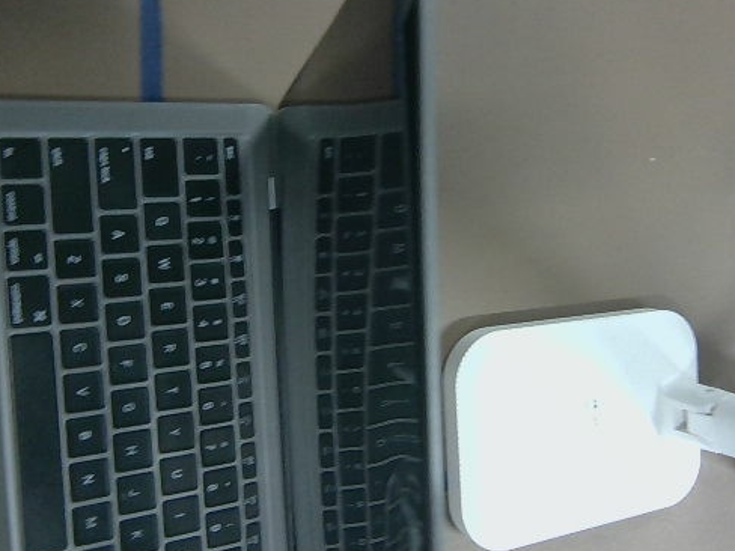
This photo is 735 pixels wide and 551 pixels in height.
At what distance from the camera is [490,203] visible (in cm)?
39.0

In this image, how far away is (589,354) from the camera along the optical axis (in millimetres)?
396

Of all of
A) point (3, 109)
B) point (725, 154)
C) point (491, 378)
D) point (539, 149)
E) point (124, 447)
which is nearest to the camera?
point (3, 109)

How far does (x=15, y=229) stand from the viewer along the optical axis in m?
0.29

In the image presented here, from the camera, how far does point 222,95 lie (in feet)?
1.08

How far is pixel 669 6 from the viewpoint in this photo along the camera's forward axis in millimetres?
439

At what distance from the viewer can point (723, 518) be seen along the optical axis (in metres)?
0.47

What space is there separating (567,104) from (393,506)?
311 millimetres

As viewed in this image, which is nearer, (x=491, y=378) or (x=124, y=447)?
(x=124, y=447)

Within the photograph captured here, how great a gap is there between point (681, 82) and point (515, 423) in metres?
0.24

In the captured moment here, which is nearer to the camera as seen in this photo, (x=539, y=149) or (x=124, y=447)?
(x=124, y=447)

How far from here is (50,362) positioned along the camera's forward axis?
0.30 metres

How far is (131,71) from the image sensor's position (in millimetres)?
313

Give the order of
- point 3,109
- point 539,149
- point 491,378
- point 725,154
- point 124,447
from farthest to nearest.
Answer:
point 725,154 > point 539,149 > point 491,378 > point 124,447 > point 3,109

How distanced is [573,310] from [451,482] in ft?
0.41

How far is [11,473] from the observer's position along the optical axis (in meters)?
0.29

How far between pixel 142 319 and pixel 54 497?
3.27 inches

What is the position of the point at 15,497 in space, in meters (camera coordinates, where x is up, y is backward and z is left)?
(-0.093, -0.295, 0.148)

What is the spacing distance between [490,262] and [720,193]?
184mm

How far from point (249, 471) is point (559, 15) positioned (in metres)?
0.30

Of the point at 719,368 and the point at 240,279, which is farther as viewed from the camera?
the point at 719,368

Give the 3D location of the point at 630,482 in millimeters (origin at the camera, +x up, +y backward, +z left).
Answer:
(-121, -412, -153)

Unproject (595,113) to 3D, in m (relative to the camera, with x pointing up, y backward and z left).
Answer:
(0.097, -0.418, -0.137)
